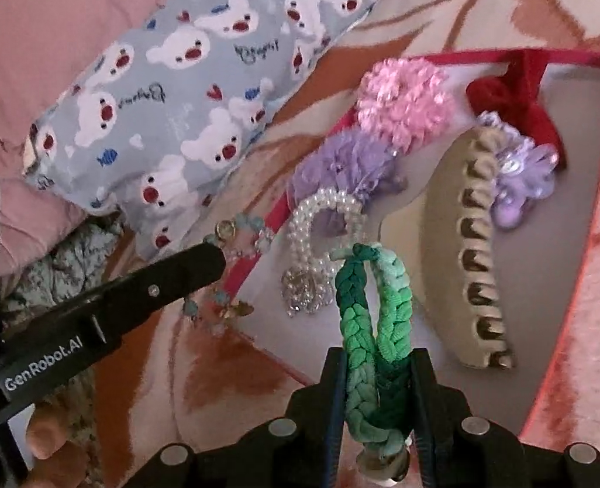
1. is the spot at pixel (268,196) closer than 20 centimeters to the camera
no
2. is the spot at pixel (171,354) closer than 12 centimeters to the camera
no
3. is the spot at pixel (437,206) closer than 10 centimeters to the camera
no
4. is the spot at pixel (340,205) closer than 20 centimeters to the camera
no
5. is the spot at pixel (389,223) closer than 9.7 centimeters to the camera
no
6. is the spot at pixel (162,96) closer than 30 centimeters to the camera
no
